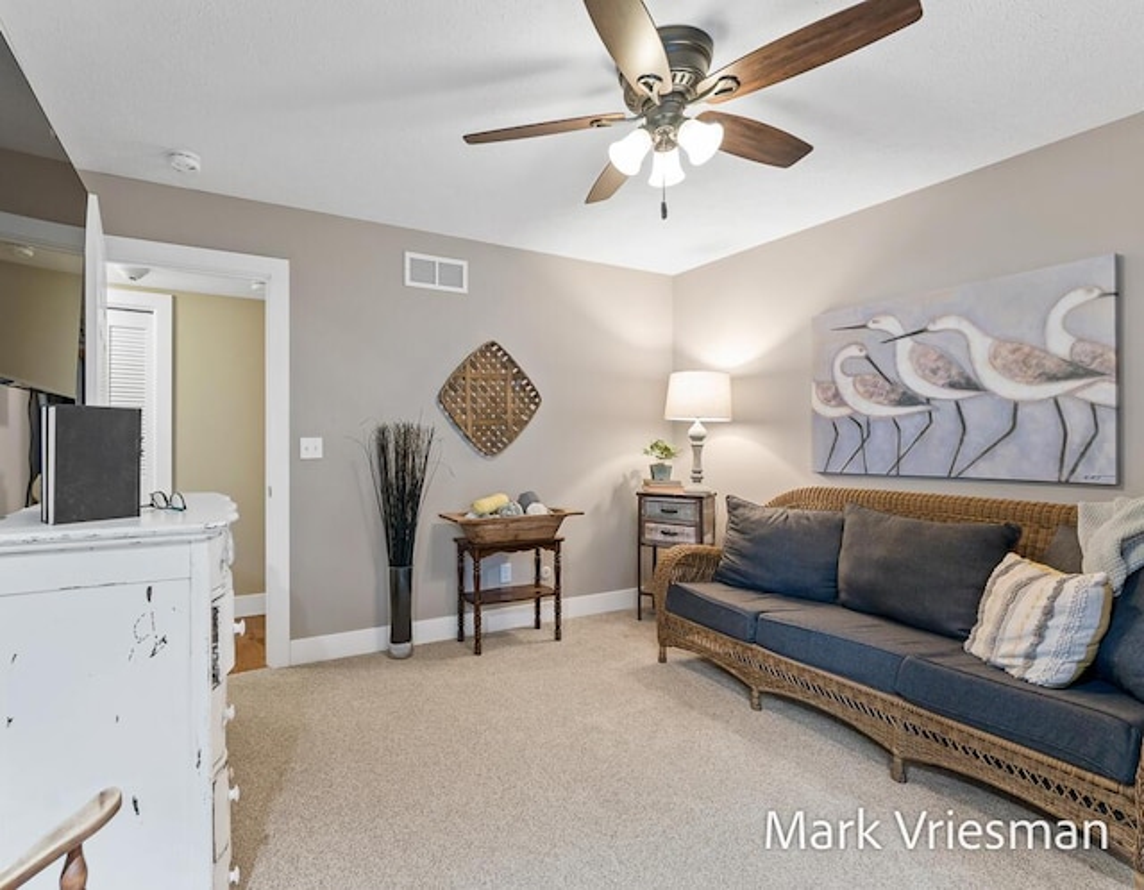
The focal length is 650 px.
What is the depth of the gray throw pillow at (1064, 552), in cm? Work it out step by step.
Edges: (1064, 525), (1064, 572)
Actual span ≈ 18.0 cm
Span in the image = 572 − 525 = 47 px
Distance = focal length × actual span ÷ span in the image = 650 × 18.0 ÷ 47 = 248.9 cm
